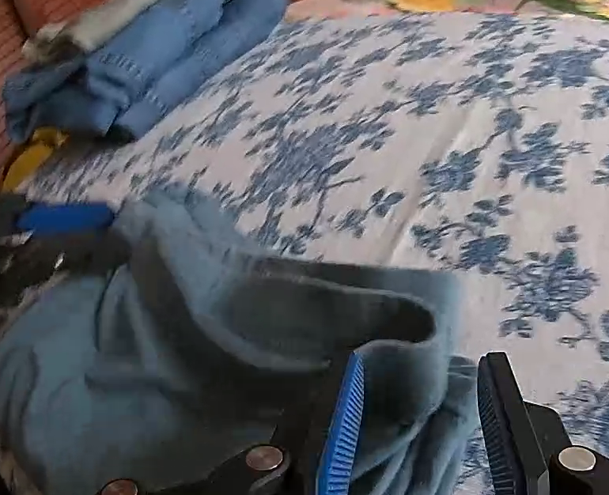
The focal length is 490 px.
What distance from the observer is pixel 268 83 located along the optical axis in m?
0.408

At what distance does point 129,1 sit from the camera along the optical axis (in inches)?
15.37

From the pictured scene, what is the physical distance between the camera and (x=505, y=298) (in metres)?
0.184

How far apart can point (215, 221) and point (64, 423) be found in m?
0.133

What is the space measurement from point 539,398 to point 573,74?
0.244 metres

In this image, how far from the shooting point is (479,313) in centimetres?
18.3

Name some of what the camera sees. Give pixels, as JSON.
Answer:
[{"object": "pants", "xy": [202, 340]}]

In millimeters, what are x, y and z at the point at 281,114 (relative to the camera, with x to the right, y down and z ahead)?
(-19, -96, 358)

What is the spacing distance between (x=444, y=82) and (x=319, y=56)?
0.137 meters

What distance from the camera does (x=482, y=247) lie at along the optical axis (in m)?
0.207

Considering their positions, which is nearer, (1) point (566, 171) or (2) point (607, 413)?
(2) point (607, 413)

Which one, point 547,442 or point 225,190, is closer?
point 547,442

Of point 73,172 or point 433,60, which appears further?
point 73,172

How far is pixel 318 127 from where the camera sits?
1.069ft

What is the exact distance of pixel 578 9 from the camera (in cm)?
96.5

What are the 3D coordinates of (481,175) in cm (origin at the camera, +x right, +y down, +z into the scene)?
(8.8, -3.7, 24.1)

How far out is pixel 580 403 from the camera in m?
0.142

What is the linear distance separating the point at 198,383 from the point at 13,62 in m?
0.866
